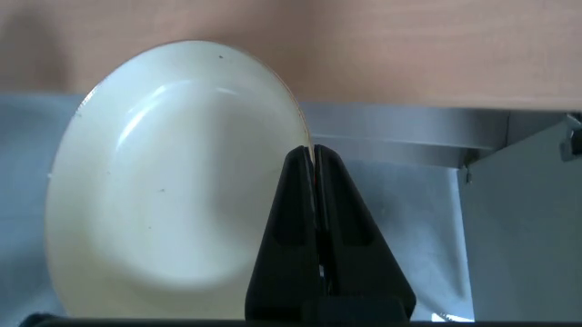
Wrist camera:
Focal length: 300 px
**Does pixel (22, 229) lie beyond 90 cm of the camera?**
no

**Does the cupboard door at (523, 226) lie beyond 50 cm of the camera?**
no

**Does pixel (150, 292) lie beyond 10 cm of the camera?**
yes

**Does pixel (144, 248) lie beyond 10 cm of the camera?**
yes

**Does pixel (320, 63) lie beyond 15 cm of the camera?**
yes

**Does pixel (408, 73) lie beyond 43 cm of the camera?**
no

